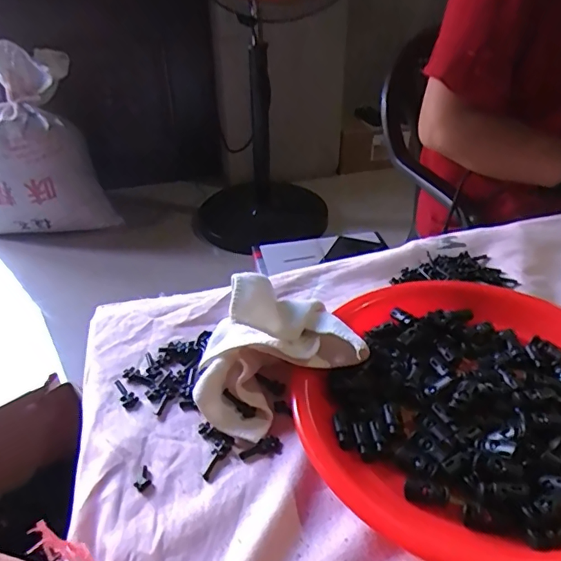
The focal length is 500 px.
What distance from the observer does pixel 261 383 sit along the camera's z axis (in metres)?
0.392

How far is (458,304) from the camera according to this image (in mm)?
443

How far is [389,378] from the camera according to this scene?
382 mm

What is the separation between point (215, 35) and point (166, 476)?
1.336m

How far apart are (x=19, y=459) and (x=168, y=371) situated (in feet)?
1.794

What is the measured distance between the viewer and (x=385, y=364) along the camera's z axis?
1.294 ft

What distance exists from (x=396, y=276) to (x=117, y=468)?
306mm

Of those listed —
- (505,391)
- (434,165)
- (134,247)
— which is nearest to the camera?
(505,391)

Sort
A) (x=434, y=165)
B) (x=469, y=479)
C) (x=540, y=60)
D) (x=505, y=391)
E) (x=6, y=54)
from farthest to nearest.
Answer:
(x=6, y=54) → (x=434, y=165) → (x=540, y=60) → (x=505, y=391) → (x=469, y=479)

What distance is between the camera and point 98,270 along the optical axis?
5.056 ft

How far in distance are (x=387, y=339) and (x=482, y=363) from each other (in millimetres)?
74

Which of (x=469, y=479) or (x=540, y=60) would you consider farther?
(x=540, y=60)

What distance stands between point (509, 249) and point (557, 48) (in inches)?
11.02

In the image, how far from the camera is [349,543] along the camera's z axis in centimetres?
29.7

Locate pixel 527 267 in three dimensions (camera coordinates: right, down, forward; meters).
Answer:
(0.251, -0.013, 0.505)

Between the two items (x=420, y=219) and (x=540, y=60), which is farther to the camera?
(x=420, y=219)

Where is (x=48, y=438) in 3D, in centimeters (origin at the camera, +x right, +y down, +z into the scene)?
(-37.6, 25.5, 80.6)

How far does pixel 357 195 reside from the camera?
1.528 meters

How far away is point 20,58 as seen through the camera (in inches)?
51.03

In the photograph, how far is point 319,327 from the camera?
0.391m

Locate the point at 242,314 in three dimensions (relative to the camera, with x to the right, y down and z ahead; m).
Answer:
(-0.028, 0.024, 0.358)

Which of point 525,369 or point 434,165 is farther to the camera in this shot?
point 434,165

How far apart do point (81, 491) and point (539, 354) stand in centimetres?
35.4
